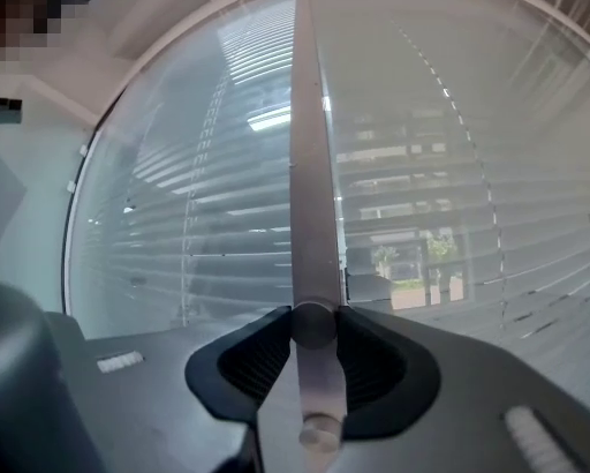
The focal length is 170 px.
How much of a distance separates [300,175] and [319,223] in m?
0.036

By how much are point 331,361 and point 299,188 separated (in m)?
0.118

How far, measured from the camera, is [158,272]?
0.215 meters

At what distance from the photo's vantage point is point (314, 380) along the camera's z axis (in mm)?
103

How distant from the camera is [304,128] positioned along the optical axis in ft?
0.389

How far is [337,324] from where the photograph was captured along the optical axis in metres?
0.099

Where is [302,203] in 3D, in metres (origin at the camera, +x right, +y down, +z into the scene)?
(0.005, -0.022, 0.115)

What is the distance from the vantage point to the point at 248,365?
0.071 meters

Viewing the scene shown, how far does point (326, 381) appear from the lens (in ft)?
0.329

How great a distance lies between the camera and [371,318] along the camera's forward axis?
0.073 m

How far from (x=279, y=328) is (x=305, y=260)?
0.044 meters

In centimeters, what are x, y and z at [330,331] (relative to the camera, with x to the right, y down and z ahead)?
(2.0, 5.9, 9.9)

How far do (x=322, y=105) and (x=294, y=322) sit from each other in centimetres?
16.1

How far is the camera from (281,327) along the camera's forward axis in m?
0.098

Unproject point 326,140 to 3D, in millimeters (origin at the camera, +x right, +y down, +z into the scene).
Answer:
(22, -70, 114)

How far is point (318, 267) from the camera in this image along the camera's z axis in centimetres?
10.9
